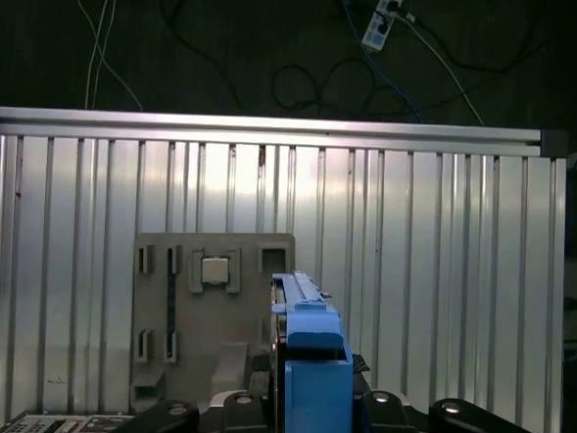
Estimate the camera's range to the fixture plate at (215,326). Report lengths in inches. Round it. 20in
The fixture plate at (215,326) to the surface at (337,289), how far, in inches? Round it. 7in
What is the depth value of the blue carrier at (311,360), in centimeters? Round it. 12cm
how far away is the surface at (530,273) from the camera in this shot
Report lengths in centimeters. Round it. 54cm
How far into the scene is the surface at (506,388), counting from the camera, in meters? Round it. 0.53m
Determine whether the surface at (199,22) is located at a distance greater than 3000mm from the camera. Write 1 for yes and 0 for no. 0
